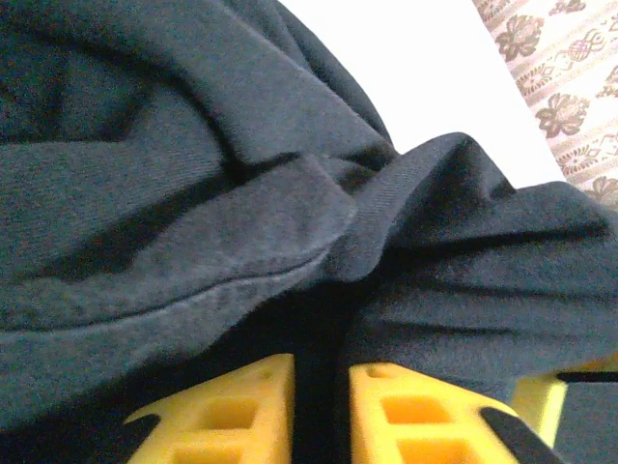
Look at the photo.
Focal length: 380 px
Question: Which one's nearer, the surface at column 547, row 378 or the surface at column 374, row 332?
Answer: From the camera's viewpoint, the closer of the surface at column 547, row 378 and the surface at column 374, row 332 is the surface at column 374, row 332.

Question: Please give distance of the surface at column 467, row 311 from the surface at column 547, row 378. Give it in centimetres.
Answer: Between the surface at column 467, row 311 and the surface at column 547, row 378, the distance is 7.8 cm.

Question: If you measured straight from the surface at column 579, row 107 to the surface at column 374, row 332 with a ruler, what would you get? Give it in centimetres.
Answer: The surface at column 579, row 107 and the surface at column 374, row 332 are 62.8 cm apart.

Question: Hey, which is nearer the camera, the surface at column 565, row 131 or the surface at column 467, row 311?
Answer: Weighing the surface at column 565, row 131 against the surface at column 467, row 311 for camera distance, the nearer is the surface at column 467, row 311.

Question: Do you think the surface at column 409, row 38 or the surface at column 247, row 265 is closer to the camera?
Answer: For the surface at column 409, row 38 versus the surface at column 247, row 265, closer to the camera is the surface at column 247, row 265.

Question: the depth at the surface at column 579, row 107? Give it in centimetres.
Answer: The surface at column 579, row 107 is at a depth of 54.4 cm.

